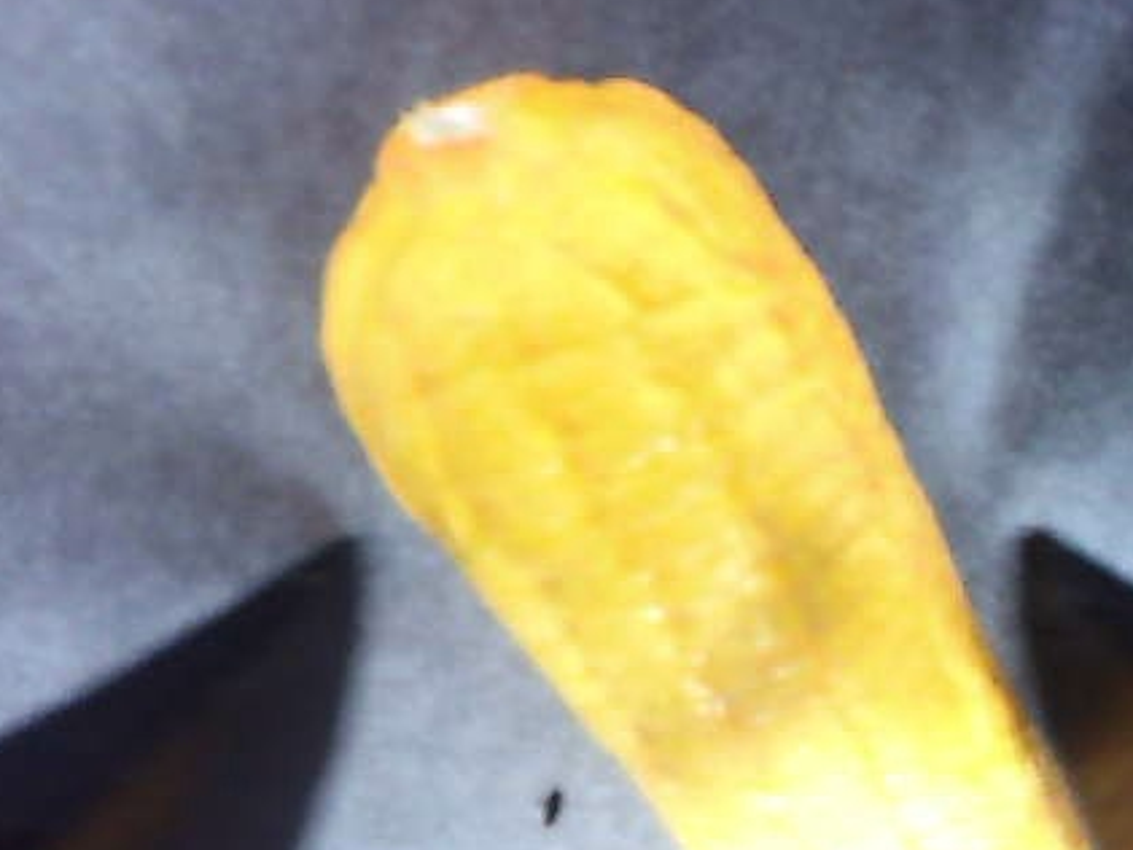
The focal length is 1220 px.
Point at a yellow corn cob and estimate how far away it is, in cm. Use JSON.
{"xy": [596, 361], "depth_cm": 9.4}
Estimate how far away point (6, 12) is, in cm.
11.7
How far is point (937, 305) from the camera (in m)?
0.146
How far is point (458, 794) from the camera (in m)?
0.147
